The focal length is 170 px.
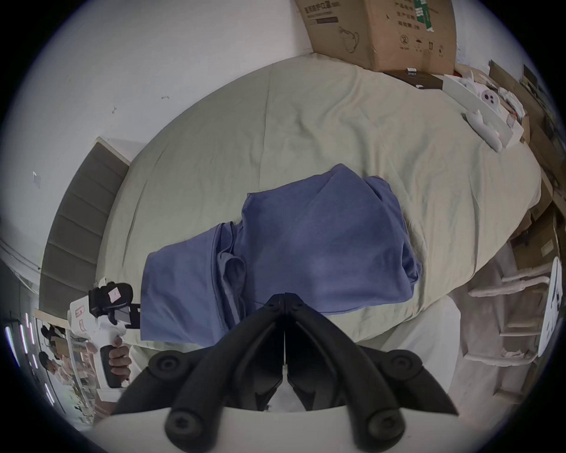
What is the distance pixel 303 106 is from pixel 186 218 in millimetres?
362

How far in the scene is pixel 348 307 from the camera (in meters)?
0.153

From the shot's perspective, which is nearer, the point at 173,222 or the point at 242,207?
the point at 242,207

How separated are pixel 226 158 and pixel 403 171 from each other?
0.337 m

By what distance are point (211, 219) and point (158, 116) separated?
108.4 cm

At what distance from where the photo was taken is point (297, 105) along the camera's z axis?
340 millimetres

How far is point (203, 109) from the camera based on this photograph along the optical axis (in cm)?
59.1

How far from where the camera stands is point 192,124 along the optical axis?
0.549 metres

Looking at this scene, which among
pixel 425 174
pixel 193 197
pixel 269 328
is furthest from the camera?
pixel 193 197

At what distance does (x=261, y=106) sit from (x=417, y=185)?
0.438 metres

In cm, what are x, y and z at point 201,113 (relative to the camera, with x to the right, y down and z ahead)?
(-36.4, -50.6, 57.5)

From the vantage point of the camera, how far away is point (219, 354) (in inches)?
1.92

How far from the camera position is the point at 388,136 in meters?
0.227

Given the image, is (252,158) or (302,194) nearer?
(302,194)

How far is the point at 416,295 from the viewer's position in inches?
5.47

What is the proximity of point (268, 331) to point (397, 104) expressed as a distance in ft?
1.513

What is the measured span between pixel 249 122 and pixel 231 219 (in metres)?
0.277

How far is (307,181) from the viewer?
231 millimetres

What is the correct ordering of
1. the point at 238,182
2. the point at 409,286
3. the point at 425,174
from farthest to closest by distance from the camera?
the point at 238,182, the point at 425,174, the point at 409,286

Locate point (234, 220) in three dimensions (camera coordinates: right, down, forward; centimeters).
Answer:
(-7.5, -0.9, 25.4)

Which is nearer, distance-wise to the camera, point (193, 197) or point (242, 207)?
point (242, 207)

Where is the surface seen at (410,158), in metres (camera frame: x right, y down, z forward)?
(0.201, -0.108, 0.199)

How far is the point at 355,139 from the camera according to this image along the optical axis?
9.62 inches
